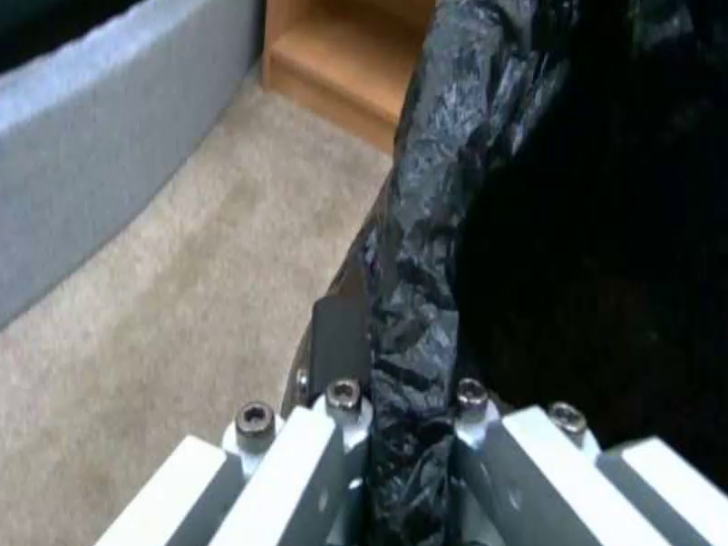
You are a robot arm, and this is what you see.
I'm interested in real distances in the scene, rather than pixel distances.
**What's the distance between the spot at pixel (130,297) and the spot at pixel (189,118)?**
roughly 23 cm

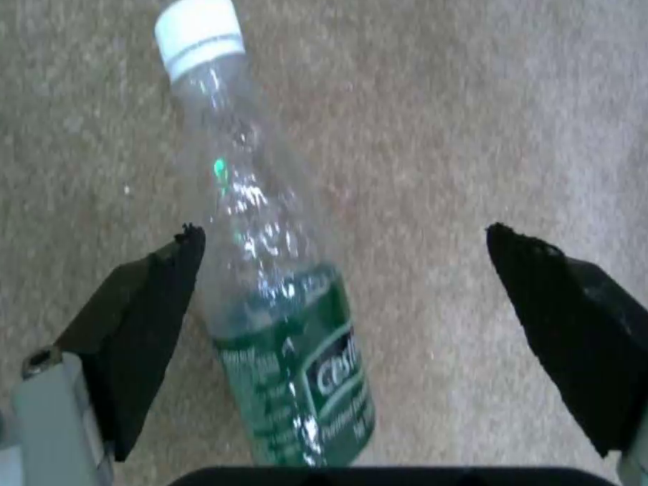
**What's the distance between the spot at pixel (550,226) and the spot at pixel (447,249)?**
roughly 13 cm

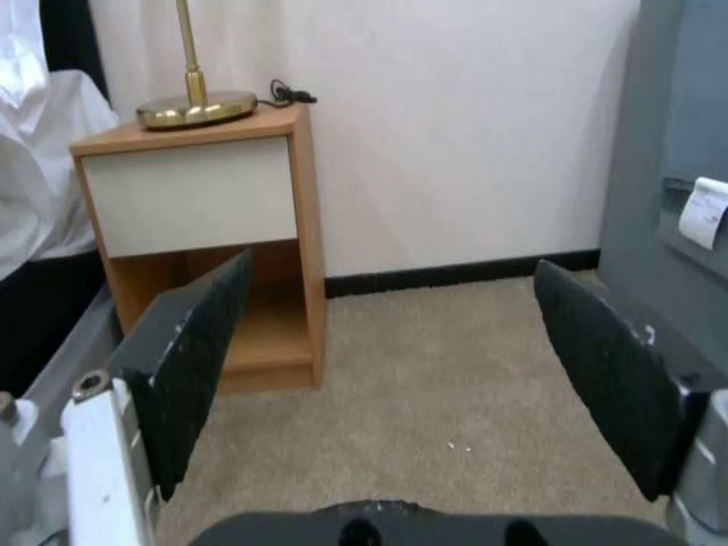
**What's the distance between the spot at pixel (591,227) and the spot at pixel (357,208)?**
roughly 70 cm

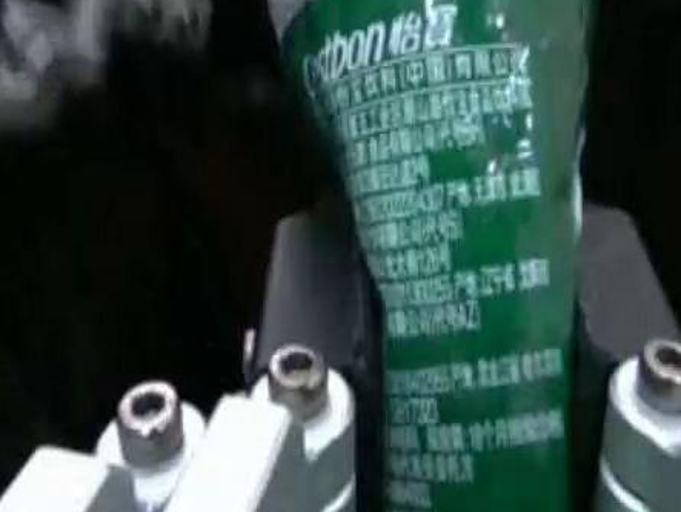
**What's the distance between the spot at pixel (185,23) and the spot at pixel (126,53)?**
roughly 2 cm

